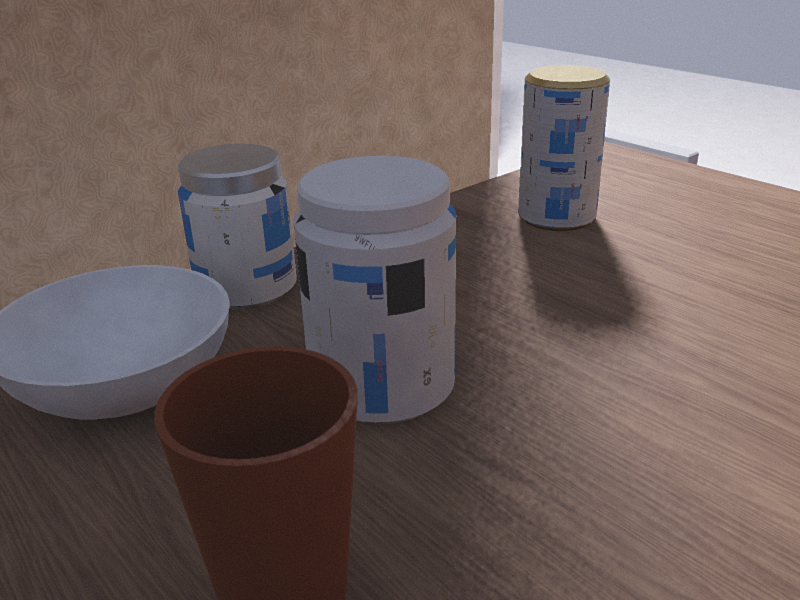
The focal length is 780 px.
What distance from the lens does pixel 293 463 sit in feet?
0.802

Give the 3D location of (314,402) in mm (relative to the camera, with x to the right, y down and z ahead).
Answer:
(-33, 40, 301)

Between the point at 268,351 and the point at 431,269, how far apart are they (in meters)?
0.114

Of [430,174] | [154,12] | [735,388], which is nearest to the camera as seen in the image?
[430,174]

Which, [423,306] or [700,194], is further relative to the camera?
[700,194]

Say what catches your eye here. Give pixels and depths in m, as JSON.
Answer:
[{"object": "can", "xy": [562, 146], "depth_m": 0.607}, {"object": "bowl", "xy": [109, 339], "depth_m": 0.493}]

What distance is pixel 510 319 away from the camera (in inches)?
20.45

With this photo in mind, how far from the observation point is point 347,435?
0.858 ft

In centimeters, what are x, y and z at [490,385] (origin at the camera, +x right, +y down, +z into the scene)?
(5.3, 5.0, 45.3)

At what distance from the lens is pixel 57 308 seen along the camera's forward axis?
483 millimetres

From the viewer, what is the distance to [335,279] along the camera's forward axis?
1.246 feet

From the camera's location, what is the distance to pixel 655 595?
0.319m

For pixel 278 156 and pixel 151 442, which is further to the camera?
pixel 278 156

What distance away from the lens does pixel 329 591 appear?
29.1 cm

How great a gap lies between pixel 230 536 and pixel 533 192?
1.454ft

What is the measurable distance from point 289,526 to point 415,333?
0.506ft

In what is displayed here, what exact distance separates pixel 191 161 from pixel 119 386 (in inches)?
7.29

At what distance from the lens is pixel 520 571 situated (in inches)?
13.06
